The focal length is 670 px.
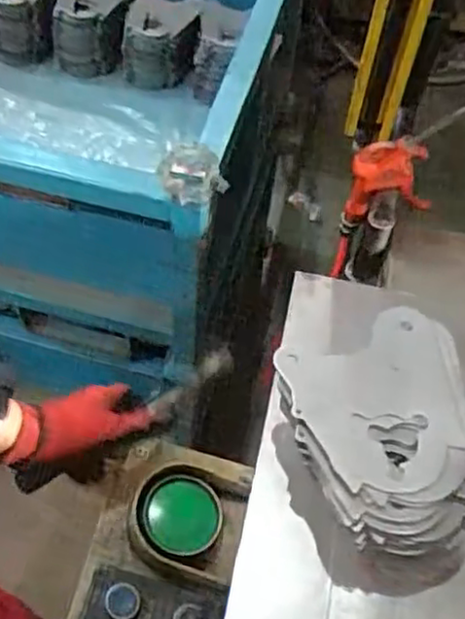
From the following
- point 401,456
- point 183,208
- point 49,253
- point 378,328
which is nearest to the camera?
point 401,456

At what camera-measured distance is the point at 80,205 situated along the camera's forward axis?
32.69 inches

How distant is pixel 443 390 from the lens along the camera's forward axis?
51.6cm

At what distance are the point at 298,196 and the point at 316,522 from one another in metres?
1.398

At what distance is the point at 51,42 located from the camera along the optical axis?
1220 millimetres

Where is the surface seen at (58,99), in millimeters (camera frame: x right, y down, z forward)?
(-317, -383, 1212)

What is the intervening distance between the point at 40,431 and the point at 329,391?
22.7 cm

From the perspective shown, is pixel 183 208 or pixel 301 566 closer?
pixel 301 566

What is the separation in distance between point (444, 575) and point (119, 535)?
10.78 inches

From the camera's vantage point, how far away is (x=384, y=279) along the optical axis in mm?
696

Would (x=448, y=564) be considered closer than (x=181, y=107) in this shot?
Yes

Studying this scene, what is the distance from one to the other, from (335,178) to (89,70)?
0.786 meters

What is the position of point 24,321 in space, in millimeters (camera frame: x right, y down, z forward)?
(-356, 20, 1132)

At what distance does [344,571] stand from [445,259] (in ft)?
1.082

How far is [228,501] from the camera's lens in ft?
2.086

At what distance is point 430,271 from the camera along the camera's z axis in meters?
0.691

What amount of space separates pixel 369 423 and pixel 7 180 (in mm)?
538

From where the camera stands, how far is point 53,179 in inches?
30.86

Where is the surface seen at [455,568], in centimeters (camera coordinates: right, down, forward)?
(17.2, 20.1, 53.0)

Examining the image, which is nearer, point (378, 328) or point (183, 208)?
point (378, 328)

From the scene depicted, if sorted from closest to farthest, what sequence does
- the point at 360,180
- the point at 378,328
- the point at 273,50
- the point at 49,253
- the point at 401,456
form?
the point at 401,456
the point at 378,328
the point at 360,180
the point at 49,253
the point at 273,50

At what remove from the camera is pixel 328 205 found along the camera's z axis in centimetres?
184.7

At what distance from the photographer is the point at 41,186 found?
79.5cm
